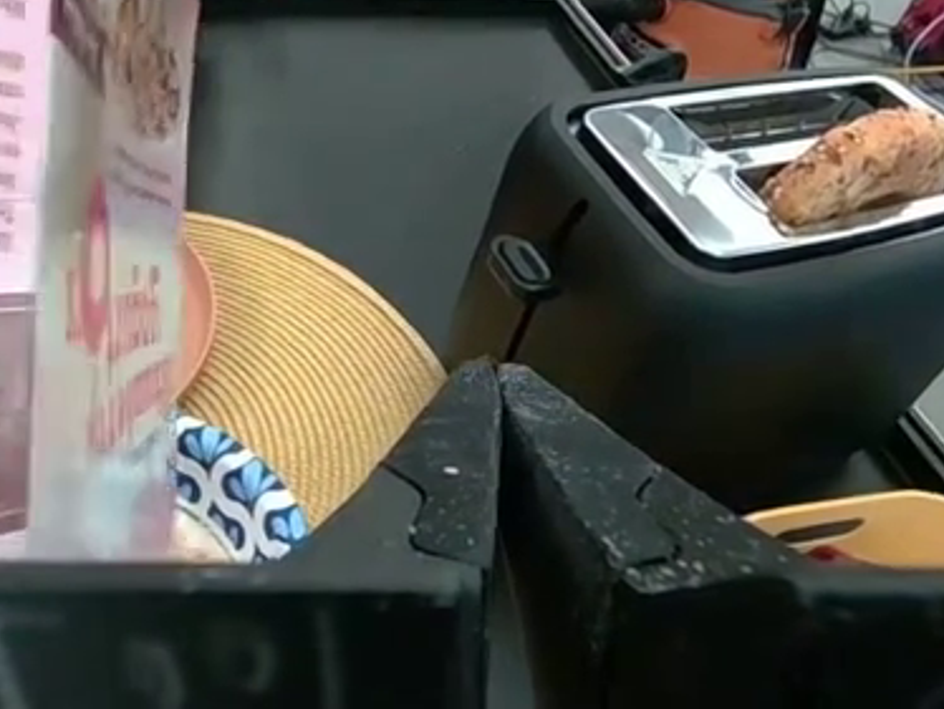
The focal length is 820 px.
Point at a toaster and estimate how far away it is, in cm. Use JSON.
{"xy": [748, 334], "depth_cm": 30.6}
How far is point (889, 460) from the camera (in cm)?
48.2
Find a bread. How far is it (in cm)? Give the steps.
Pixel: (882, 157)
Edge pixels: (848, 124), (868, 204)
Span in pixels = sqrt((868 - 848)^2 + (204 - 124)^2) = 82 px
True span ≈ 3.5 cm
Depth = focal length * true span / span in pixels = 820 * 3.5 / 82 = 35.0 cm
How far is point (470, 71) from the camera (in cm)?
71.3
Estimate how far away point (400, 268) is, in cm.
52.0
